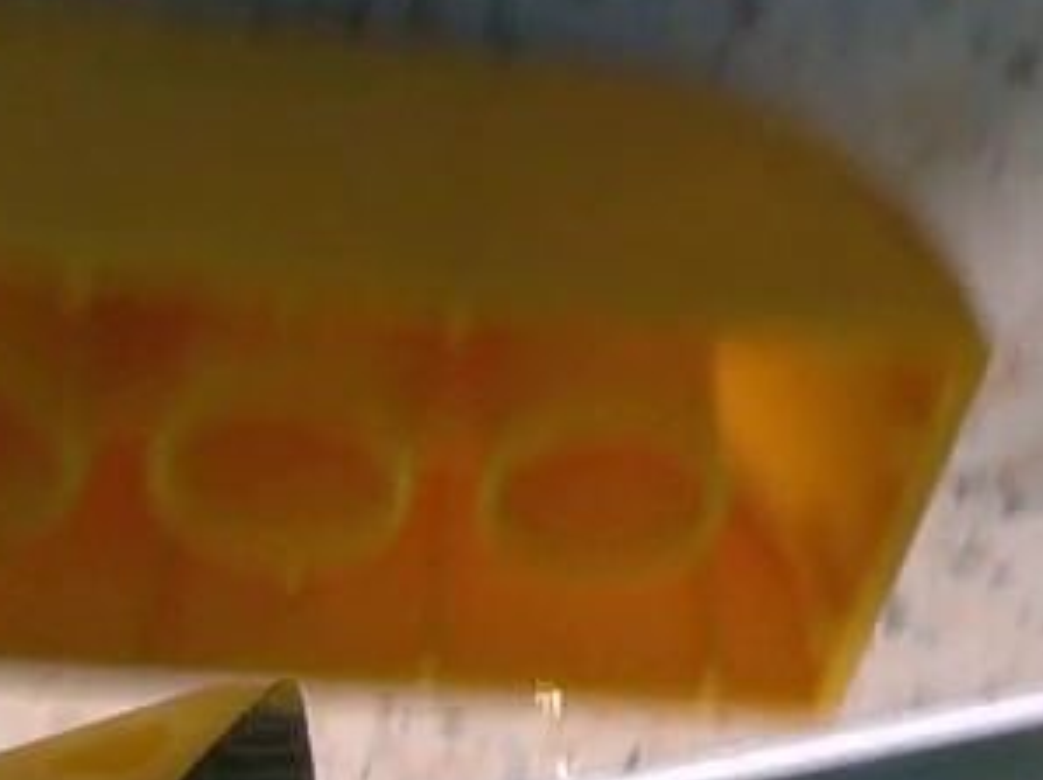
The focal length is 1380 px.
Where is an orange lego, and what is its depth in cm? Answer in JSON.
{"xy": [260, 372], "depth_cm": 6.5}
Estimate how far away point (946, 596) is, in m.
0.112
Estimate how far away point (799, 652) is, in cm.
7.7
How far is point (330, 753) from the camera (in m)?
0.122
